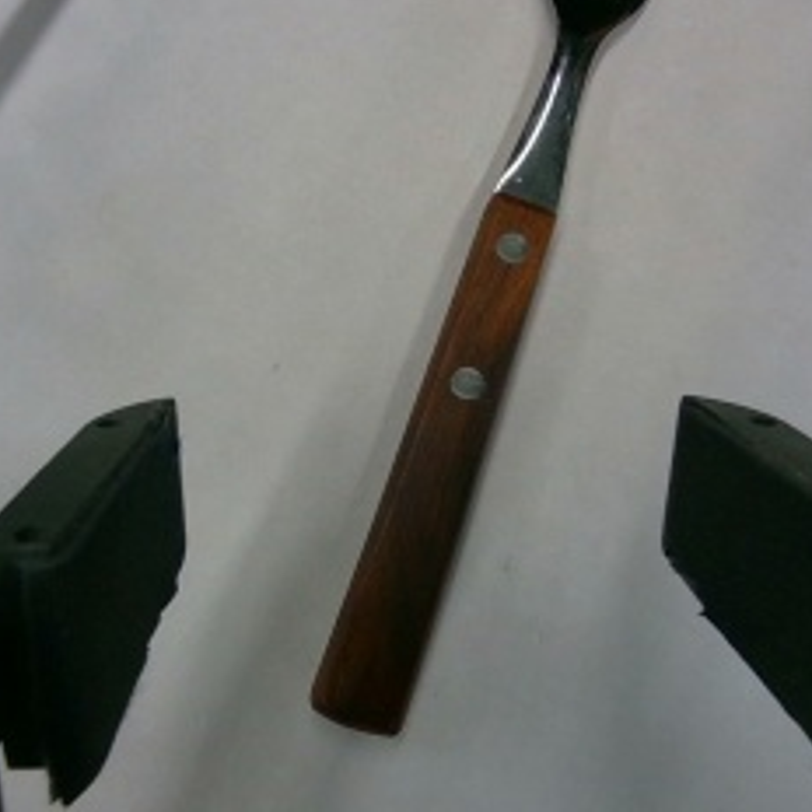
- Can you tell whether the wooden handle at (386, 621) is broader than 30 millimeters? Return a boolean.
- False
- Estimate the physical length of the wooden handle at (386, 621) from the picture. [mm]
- 97 millimeters
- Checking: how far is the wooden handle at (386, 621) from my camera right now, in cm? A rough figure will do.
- 13 centimeters
